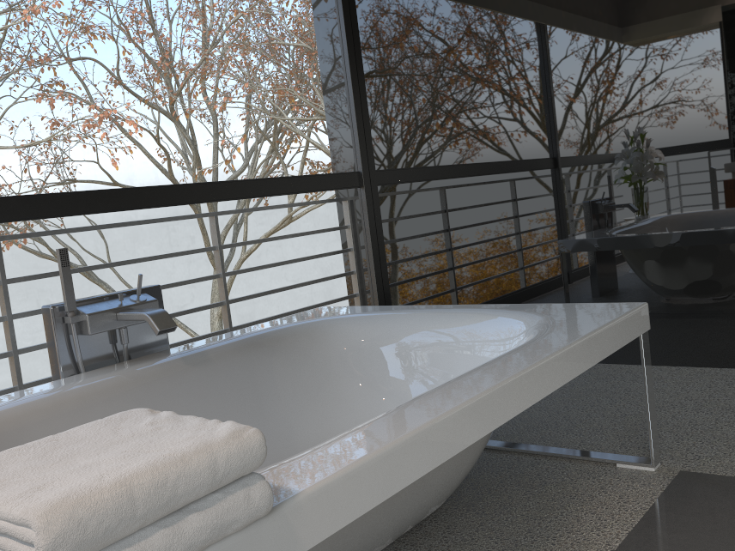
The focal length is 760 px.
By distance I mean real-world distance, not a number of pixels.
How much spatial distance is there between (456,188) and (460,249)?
0.32 meters

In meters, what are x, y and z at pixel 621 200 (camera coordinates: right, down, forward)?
(1.16, -0.35, 3.49)

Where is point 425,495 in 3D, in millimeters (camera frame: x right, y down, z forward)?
(142, 540, 1880)

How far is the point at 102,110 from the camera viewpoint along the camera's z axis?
51.2ft

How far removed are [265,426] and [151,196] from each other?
1.23 meters

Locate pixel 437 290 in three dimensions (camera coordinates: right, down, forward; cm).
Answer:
(38, 8, 418)

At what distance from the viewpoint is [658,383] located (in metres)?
3.22

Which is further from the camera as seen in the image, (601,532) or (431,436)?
(601,532)

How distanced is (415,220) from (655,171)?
1319 millimetres

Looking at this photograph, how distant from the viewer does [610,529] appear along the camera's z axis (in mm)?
1972

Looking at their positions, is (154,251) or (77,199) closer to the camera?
(77,199)

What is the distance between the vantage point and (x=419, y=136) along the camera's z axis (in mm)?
4098

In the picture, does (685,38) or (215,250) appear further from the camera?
(215,250)

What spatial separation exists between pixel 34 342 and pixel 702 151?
3386mm

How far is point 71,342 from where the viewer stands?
2308mm

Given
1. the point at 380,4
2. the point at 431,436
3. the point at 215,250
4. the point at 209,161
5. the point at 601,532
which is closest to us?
the point at 431,436

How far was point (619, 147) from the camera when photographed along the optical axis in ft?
11.3

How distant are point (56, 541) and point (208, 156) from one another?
4548 mm

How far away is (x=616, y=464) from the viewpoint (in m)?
2.39

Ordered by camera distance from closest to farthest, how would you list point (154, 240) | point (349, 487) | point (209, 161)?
point (349, 487), point (154, 240), point (209, 161)

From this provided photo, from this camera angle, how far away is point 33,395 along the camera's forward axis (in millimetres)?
2041

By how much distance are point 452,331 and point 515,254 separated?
1430 mm

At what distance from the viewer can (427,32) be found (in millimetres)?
3971
